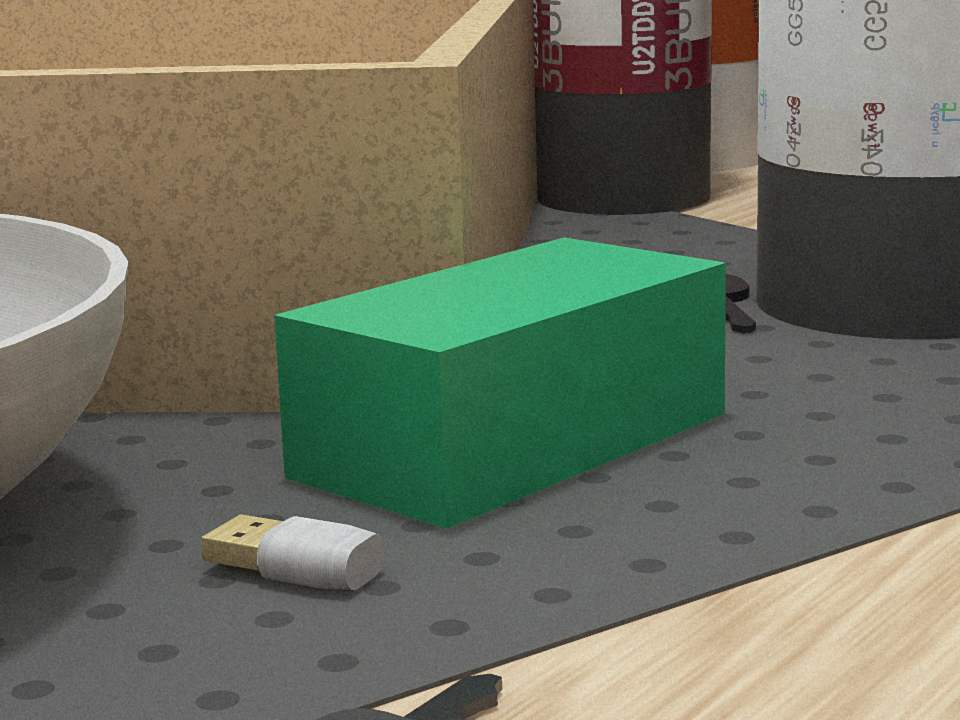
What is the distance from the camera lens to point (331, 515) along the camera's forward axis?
33.4 centimetres

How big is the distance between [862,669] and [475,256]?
16.9 centimetres

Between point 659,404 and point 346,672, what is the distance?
0.391ft

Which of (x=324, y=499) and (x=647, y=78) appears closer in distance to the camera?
(x=324, y=499)

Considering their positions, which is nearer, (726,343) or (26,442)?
(26,442)

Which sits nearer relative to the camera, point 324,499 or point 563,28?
point 324,499

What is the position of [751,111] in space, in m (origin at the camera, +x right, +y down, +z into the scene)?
(0.102, -0.094, 0.677)

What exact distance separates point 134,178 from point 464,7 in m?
0.391

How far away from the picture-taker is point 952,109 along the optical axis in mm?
422

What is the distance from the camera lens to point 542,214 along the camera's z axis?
1.976ft

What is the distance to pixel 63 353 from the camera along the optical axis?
28.9cm

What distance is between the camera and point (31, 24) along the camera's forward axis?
77.4cm

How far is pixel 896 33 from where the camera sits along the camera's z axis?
1.376 feet

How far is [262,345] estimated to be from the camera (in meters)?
0.394

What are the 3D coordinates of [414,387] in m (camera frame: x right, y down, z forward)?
(-0.012, 0.005, 0.323)

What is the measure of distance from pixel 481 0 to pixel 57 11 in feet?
0.990

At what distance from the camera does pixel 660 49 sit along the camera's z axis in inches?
23.00

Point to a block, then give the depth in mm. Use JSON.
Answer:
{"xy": [499, 375], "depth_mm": 330}
